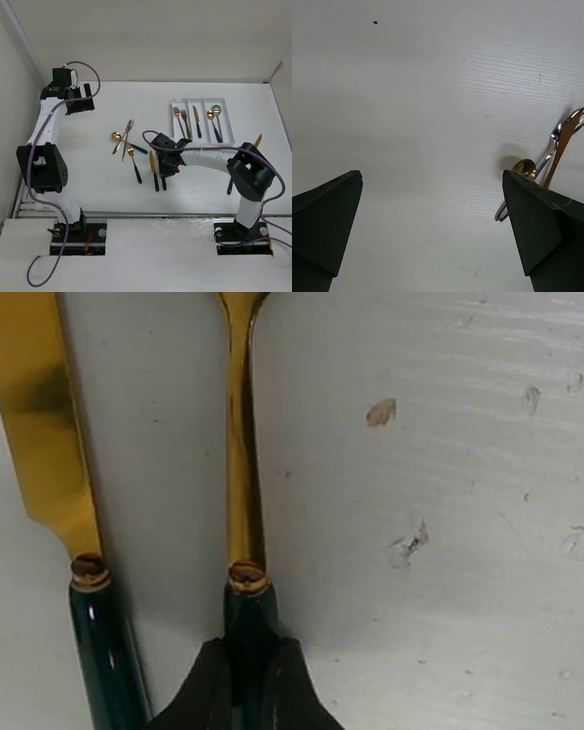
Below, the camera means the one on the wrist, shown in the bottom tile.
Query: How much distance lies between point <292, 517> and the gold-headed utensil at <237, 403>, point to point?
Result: 1 inch
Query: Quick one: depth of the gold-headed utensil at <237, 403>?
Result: 5 inches
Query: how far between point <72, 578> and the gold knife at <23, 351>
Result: 2 inches
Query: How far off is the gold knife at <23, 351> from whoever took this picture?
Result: 5 inches
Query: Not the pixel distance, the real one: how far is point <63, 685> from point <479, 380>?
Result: 5 inches
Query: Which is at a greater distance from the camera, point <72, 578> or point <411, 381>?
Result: Point <72, 578>
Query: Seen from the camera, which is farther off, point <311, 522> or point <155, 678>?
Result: Point <155, 678>
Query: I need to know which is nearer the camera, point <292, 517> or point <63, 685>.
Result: Point <292, 517>
